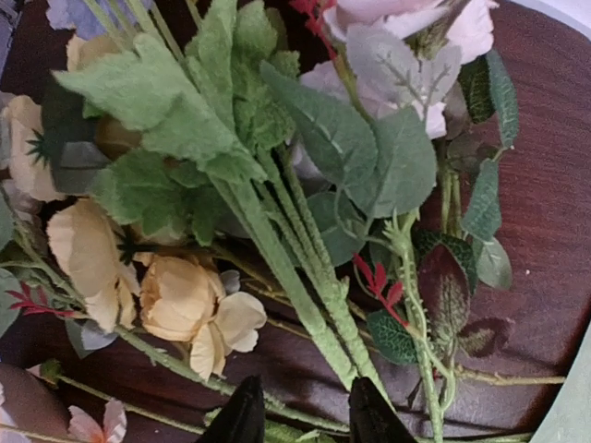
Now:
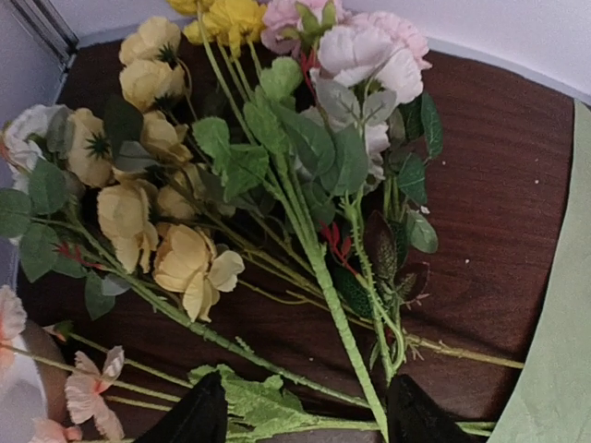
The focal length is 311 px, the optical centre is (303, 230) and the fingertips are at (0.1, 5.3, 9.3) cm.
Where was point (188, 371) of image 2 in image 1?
[204, 414]
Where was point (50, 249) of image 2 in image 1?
[9, 301]
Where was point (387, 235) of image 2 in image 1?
[457, 280]
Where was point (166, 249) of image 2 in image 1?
[154, 293]
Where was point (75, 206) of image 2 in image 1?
[27, 233]
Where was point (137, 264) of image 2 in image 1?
[116, 322]
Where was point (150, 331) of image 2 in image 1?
[151, 373]
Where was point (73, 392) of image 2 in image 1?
out of view
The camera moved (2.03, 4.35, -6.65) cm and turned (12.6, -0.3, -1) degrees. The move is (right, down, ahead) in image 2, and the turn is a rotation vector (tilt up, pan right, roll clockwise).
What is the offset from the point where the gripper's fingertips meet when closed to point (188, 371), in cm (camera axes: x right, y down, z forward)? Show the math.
Same point in image 1: (204, 414)
Lens distortion: too large to triangulate
Estimated depth ≈ 20.4 cm
Right of the camera ≈ -8.5 cm
Down from the camera ≈ 10.4 cm
Offset = (right, down, depth) - fingertips = (-8.5, 10.4, 20.4) - (0.1, 5.3, 9.3) = (-8.6, 5.1, 11.1) cm
Is that point where the fingertips would close? no
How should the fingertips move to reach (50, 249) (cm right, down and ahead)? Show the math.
Same point in image 1: (9, 301)
Lens distortion: too large to triangulate
Estimated depth ≈ 17.3 cm
Right of the camera ≈ -18.2 cm
Down from the camera ≈ 1.3 cm
Offset = (right, down, depth) - fingertips = (-18.2, 1.3, 17.3) - (0.1, 5.3, 9.3) = (-18.3, -4.0, 8.0) cm
Is that point where the fingertips would close? no
